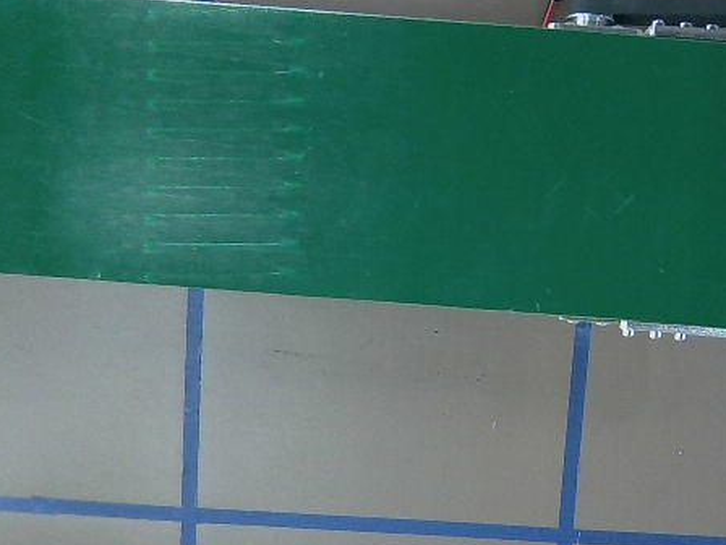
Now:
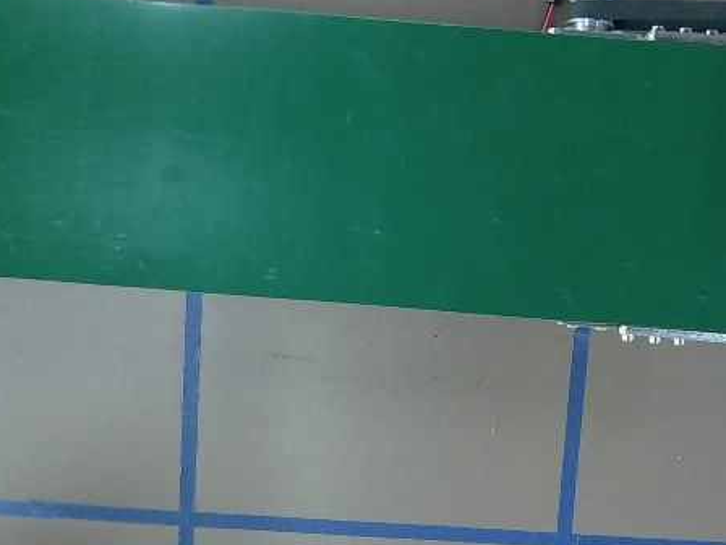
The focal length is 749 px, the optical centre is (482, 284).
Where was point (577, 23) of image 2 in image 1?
[578, 18]
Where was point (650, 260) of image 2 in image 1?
[651, 255]
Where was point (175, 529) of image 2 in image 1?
[177, 525]
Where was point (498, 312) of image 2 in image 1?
[498, 307]
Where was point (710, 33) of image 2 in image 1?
[711, 28]
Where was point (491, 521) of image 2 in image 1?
[493, 517]
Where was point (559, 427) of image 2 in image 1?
[560, 423]
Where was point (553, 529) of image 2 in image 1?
[554, 524]
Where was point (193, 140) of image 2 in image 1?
[193, 136]
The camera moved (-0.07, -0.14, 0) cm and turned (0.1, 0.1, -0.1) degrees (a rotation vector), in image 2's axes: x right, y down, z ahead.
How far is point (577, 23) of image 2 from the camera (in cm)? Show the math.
Same point in image 1: (578, 18)
Lens distortion: small
With the camera's turn undone = (578, 18) rotated by (-0.1, -0.1, 0.1) degrees = (577, 20)
Disparity in y = 20 − 23 = -3 px, too small to triangulate
Estimated depth ≈ 41.3 cm
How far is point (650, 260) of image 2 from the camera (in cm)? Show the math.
Same point in image 1: (651, 255)
Lens distortion: small
With the camera's turn undone = (651, 255) rotated by (-0.1, -0.1, 0.1) degrees = (650, 257)
Disparity in y = 257 − 260 = -3 px, too small to triangulate
Estimated depth ≈ 40.0 cm
